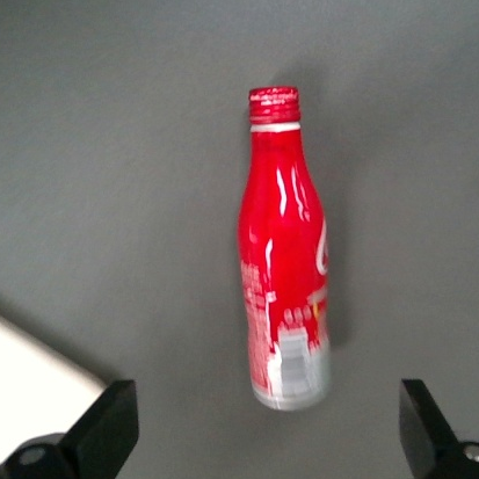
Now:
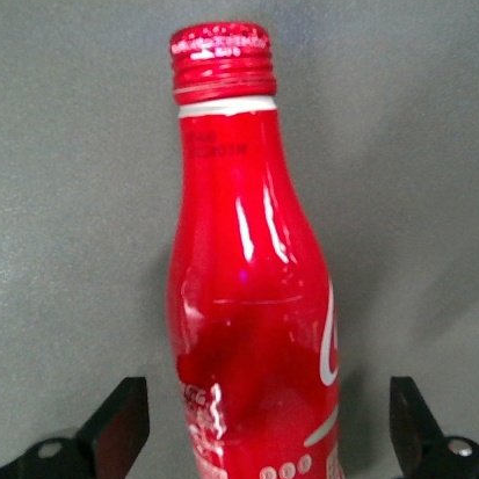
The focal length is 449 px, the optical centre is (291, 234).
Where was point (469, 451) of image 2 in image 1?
on the gripper
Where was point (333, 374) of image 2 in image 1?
[325, 269]
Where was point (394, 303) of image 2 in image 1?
[364, 239]
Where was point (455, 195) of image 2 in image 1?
[401, 176]
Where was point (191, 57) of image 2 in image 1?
[261, 103]
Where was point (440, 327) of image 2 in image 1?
[391, 255]
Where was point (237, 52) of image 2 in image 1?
[283, 102]
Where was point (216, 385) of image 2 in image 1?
[263, 270]
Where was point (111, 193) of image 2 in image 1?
[205, 168]
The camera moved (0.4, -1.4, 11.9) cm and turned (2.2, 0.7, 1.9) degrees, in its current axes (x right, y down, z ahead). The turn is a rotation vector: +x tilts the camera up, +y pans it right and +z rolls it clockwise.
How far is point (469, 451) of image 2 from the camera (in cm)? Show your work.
In image 1: it moves with the camera, so can't triangulate
Estimated depth ≈ 9.5 cm
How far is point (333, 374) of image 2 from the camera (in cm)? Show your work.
In image 1: (325, 269)
Lens distortion: small
With the camera's turn undone = (325, 269) rotated by (-2.2, -0.7, -1.9) degrees = (321, 285)
Disparity in y = 285 - 374 = -89 px
Pixels from centre = 285 - 234 = 51 px
Depth = (focal length · move down - pixels from centre · move ahead) / disparity = (449 · (-1.4) - 51 · 11.9) / (-89) = (-628.6 - 606.9) / (-89) = -1235.5 / (-89) = 13.9 cm
